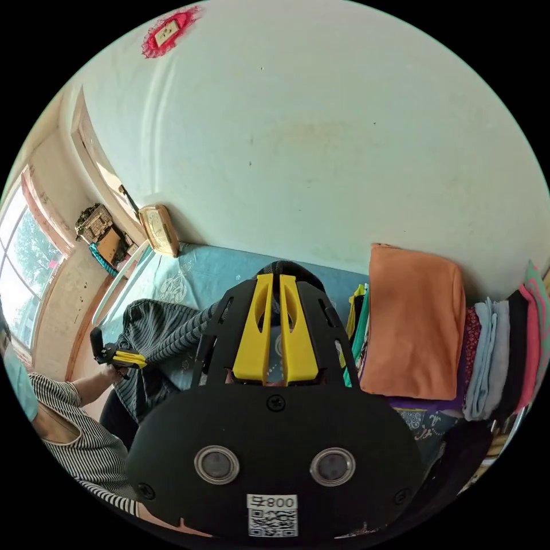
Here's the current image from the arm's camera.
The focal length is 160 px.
The distance between the lens and point (358, 261) is 460 millimetres.
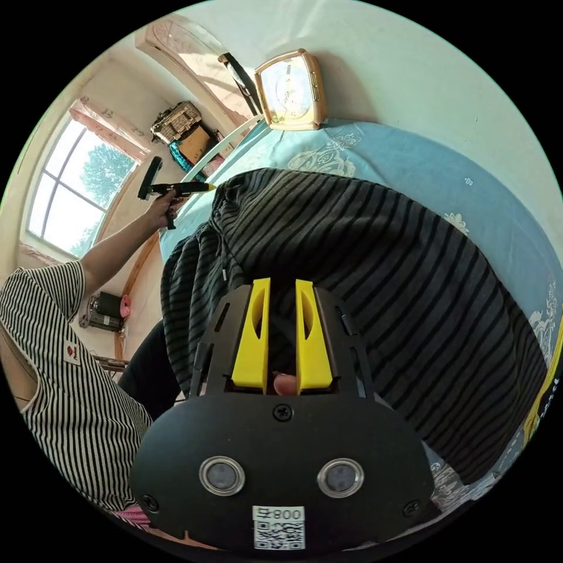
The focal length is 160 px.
The distance between the lens and point (417, 193) is 200 millimetres.
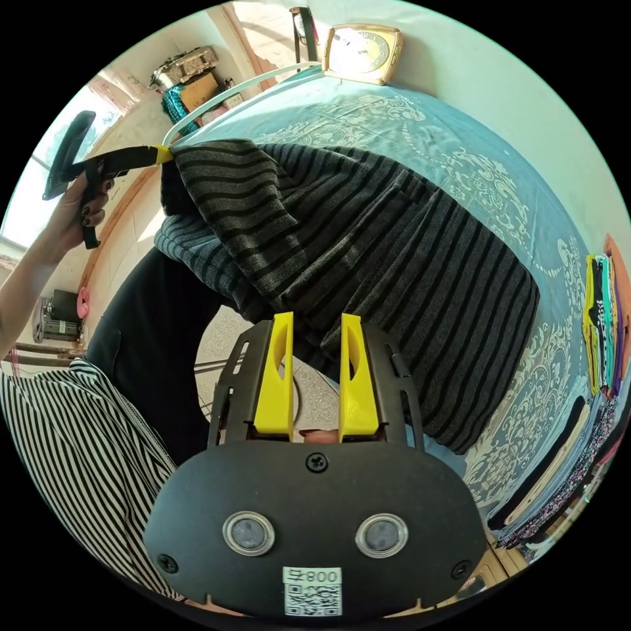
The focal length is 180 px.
The distance between the lens and point (378, 408) is 66 millimetres.
